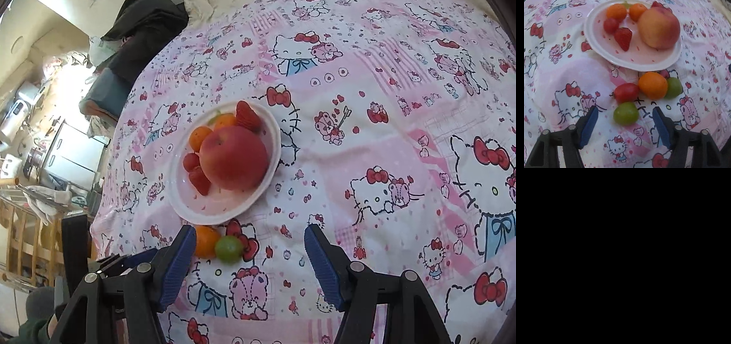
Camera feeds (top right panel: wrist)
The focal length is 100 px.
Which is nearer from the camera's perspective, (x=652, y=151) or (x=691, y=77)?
(x=652, y=151)

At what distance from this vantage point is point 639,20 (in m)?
0.15

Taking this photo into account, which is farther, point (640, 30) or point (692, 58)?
point (692, 58)

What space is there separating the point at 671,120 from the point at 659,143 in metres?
0.07

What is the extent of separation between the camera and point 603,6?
0.16 m

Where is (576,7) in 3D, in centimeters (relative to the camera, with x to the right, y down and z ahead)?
(-11.2, -17.1, 14.9)

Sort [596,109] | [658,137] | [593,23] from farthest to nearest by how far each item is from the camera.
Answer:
1. [593,23]
2. [658,137]
3. [596,109]

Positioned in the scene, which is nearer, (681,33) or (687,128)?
(687,128)

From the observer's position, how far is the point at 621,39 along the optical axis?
6.21 inches

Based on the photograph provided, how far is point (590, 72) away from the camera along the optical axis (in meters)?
0.14

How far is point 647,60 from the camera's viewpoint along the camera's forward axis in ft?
0.55

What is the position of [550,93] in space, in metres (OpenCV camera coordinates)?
(-0.110, 0.014, 0.110)

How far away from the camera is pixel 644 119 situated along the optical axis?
132 mm

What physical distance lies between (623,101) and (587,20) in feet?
0.52

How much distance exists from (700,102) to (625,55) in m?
0.17

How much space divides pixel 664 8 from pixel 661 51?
0.09m

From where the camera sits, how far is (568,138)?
0.06 m

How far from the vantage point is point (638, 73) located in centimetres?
15.7

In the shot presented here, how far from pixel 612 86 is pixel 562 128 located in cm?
10.4

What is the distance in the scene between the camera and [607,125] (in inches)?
5.01

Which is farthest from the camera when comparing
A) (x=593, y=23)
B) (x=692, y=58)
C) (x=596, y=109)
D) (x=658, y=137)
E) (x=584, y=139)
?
(x=692, y=58)

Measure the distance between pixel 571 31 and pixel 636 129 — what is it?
8.08 inches

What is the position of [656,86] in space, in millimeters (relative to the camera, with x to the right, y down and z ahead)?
(39, 4, 127)
